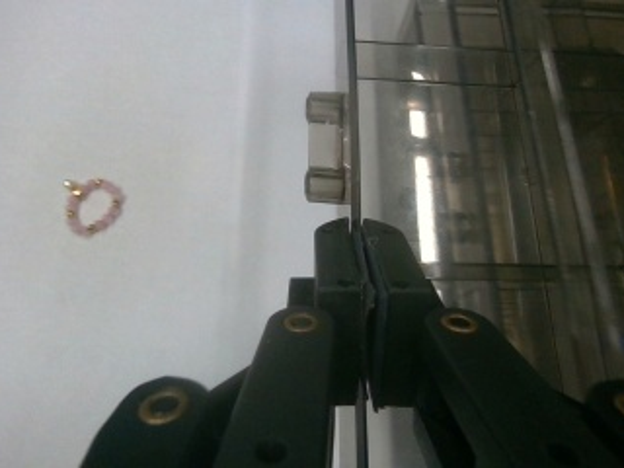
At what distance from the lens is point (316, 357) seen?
0.215ft

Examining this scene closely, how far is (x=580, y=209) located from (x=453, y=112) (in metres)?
0.082

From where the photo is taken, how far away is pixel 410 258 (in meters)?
0.090

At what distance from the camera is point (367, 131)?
0.745 feet

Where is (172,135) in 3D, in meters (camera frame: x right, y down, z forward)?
(-0.072, -0.051, 0.220)

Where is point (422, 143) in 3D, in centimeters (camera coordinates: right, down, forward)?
(5.8, -4.8, 22.4)

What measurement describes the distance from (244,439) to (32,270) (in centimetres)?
19.0

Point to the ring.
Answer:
(94, 207)

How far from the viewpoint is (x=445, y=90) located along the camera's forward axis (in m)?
0.234

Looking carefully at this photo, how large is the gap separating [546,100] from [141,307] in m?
0.237

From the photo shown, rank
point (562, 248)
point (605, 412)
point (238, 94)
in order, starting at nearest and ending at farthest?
point (605, 412)
point (562, 248)
point (238, 94)

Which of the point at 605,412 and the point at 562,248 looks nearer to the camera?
the point at 605,412

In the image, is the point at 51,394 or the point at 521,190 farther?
the point at 521,190

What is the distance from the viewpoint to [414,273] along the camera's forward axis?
84 mm

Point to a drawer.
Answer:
(350,108)

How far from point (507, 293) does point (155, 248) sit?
0.552 ft

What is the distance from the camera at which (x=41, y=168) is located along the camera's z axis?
0.211 m

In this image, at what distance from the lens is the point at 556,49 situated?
23.9cm

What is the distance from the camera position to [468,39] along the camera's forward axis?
0.802 ft
